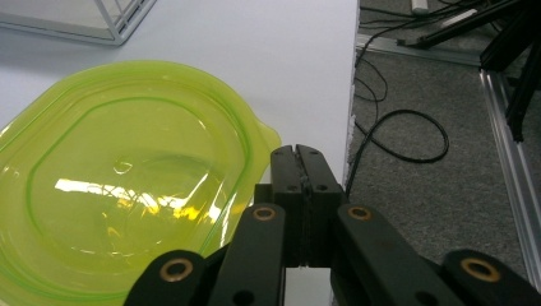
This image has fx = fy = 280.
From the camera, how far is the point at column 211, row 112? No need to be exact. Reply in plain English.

Relative to the camera, the point at column 211, row 112 sits at a depth of 18 centimeters.

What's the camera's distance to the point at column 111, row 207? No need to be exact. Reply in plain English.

From the lens, the point at column 111, row 207 is about 15 centimeters away.

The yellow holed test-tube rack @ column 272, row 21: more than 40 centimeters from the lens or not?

No yellow holed test-tube rack in view, so I can't say.

